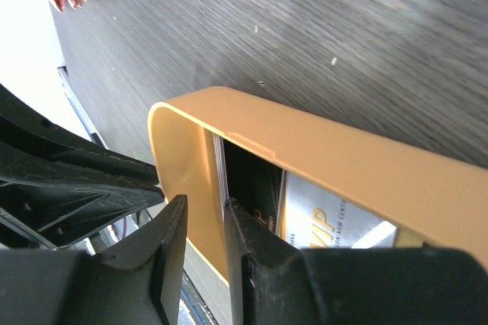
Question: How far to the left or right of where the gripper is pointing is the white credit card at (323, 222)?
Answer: right: 0.053 m

